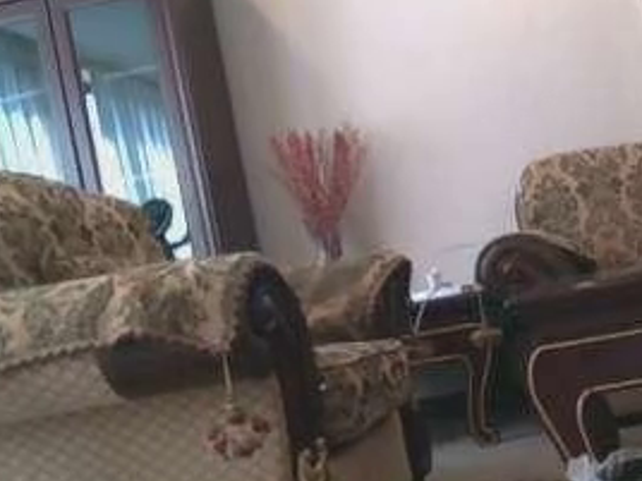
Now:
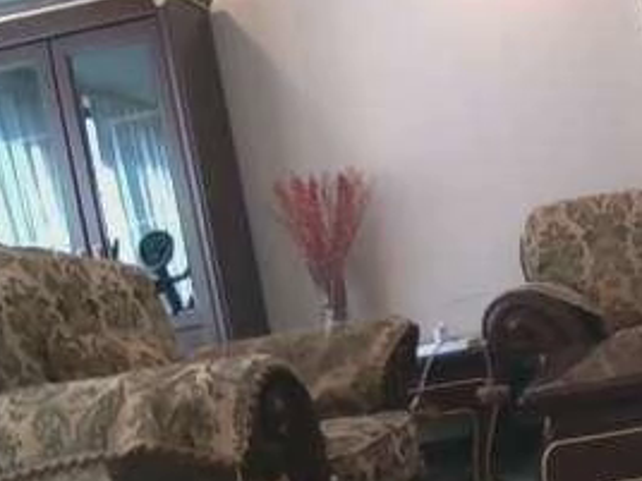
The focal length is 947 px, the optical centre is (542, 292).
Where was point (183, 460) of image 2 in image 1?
[171, 348]
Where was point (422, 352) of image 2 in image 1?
[416, 297]
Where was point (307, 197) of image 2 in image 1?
[304, 153]
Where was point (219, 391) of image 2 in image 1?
[206, 282]
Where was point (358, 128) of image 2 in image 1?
[354, 85]
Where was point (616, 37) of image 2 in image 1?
out of view
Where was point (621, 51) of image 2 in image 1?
[616, 8]
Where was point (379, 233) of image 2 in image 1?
[376, 190]
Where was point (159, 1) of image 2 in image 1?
out of view
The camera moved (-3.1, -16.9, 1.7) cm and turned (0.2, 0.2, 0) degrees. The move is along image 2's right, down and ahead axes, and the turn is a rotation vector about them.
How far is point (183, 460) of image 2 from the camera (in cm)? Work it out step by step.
Same point in image 1: (171, 348)
Lens distortion: small
Without the rotation = (171, 348) rotated by (-0.2, -0.2, 0) degrees = (167, 351)
Disparity in y = 351 - 460 = -109 px
Pixels from centre = 351 - 292 = 59 px
Depth = (focal length × move down - pixels from centre × move ahead) / disparity = (947 × (-16.9) - 59 × 1.7) / (-109) = (-16004.3 - 100.3) / (-109) = -16104.6 / (-109) = 147.7 cm
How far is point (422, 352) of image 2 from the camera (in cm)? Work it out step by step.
Same point in image 1: (416, 297)
Lens distortion: small
Without the rotation = (416, 297) rotated by (-0.2, -0.2, 0) degrees = (413, 300)
Disparity in y = 300 - 352 = -52 px
Pixels from centre = 300 - 292 = 8 px
Depth = (focal length × move down - pixels from centre × move ahead) / disparity = (947 × (-16.9) - 8 × 1.7) / (-52) = (-16004.3 - 13.6) / (-52) = -16017.9 / (-52) = 308.0 cm
